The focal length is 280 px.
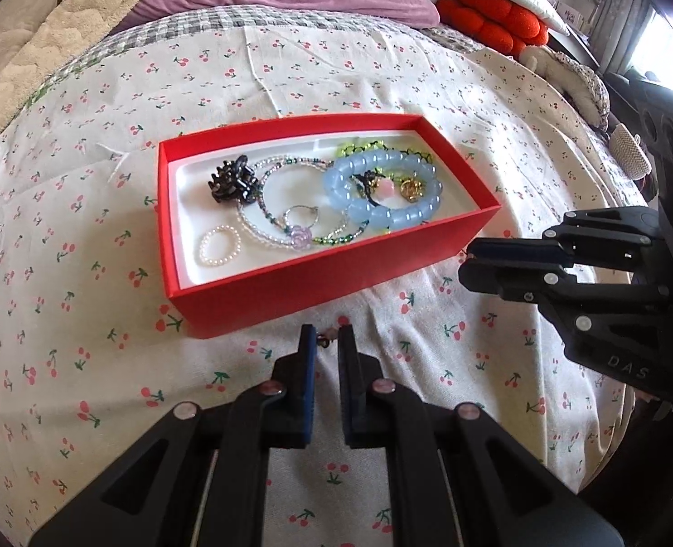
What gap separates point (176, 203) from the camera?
11.4 centimetres

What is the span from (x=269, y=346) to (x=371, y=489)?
0.093m

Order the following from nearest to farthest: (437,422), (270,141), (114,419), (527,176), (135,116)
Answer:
(437,422), (114,419), (270,141), (135,116), (527,176)

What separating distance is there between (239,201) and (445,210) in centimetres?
11.8

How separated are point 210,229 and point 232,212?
0.046 ft

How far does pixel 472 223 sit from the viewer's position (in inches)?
5.68

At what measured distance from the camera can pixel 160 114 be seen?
18.1 centimetres

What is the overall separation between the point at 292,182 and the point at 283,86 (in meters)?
0.171

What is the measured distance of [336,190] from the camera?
13.7 centimetres

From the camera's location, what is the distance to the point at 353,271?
0.420ft

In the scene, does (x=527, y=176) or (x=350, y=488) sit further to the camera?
(x=527, y=176)

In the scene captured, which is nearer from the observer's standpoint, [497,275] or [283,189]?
[497,275]

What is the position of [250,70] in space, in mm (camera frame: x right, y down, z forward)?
(-97, -233, 247)

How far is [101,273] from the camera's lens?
4.78 inches

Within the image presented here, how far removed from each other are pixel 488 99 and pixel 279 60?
34.1 centimetres

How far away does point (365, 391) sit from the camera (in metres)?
0.080

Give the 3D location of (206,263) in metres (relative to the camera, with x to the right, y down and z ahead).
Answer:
(-0.056, -0.004, 0.112)

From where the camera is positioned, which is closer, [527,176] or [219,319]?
[219,319]

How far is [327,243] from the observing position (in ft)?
0.406

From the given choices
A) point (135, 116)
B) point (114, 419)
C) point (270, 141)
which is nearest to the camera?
point (114, 419)

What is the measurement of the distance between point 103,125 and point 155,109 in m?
0.053

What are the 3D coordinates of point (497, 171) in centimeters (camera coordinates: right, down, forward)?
(15.4, -9.4, 22.0)

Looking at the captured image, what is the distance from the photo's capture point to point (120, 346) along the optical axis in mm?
110
